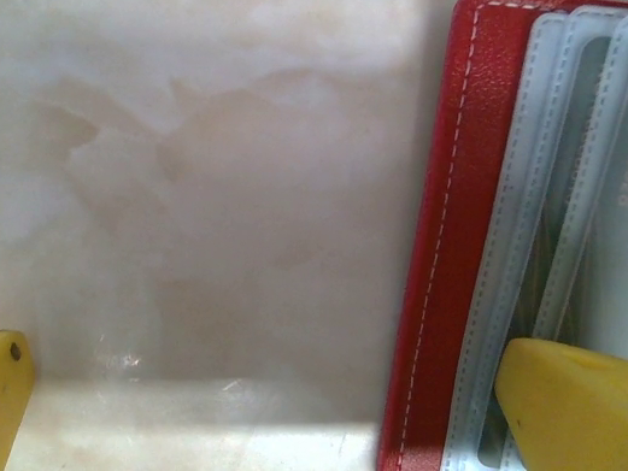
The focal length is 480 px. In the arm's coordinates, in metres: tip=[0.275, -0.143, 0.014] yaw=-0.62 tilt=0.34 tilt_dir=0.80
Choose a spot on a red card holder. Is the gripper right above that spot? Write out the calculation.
Red card holder: pixel (494, 16)
Going straight down, the gripper lands at: (266, 349)
Error right in the picture ~ 0.038 m
Error up in the picture ~ 0.065 m
Picture right, in the arm's axes = (cos(yaw), sin(yaw)) = (cos(-0.62), sin(-0.62)) = (0.814, -0.581)
Picture up, in the arm's axes = (-sin(yaw), cos(yaw)) = (0.581, 0.814)
Move = error right * picture right + error up * picture up = 0.038 * (0.814, -0.581) + 0.065 * (0.581, 0.814) = (0.069, 0.031) m
Goal = tip + move = (0.275, -0.143) + (0.069, 0.031) = (0.344, -0.112) m
Length of the move = sqrt(0.069**2 + 0.031**2) = 0.076 m
Lined up (within 0.02 m)? 0.076 >= 0.02, so no
